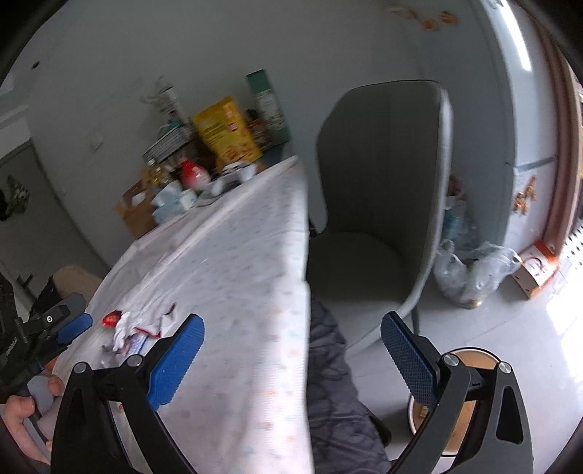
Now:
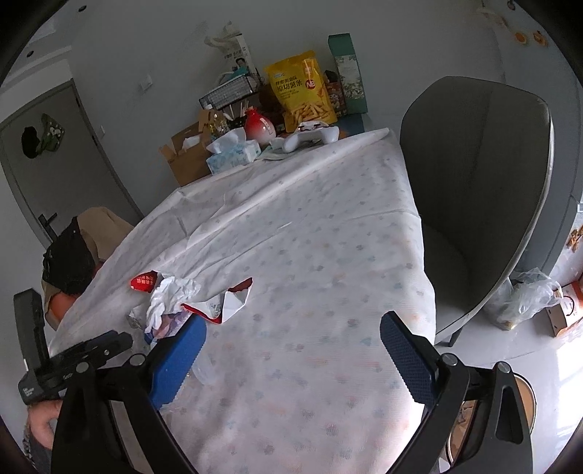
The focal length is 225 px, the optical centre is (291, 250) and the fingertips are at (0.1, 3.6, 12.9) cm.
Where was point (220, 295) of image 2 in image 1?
[160, 318]
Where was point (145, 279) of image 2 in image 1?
[113, 318]
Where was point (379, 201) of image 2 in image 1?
[270, 227]
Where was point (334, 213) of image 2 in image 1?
[236, 244]
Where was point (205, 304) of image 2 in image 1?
[151, 326]
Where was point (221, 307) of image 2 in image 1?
[160, 326]
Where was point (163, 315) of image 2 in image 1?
[124, 338]
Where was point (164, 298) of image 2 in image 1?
[125, 327]
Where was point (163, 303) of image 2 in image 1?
[123, 330]
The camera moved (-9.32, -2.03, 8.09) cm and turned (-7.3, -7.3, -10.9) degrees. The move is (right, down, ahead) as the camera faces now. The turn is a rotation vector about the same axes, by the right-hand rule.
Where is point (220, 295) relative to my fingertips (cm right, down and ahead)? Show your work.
In image 1: (160, 318)
Lens distortion: too large to triangulate
Depth by eye ≈ 23.8 cm
Right of the camera ≈ -8.0 cm
Down from the camera ≈ 5.0 cm
From the fingertips = (right, down, depth) − fingertips = (-8.0, 5.0, 23.8) − (0.1, 3.6, 12.9) = (-8.1, 1.4, 10.9) cm
Is that point where the fingertips would close? no
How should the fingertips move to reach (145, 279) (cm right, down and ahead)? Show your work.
In image 1: (113, 318)
Lens distortion: too large to triangulate
Depth by eye ≈ 26.8 cm
Right of the camera ≈ -20.7 cm
Down from the camera ≈ 4.2 cm
From the fingertips = (right, down, depth) − fingertips = (-20.7, 4.2, 26.8) − (0.1, 3.6, 12.9) = (-20.8, 0.6, 13.9) cm
Is that point where the fingertips would close? no
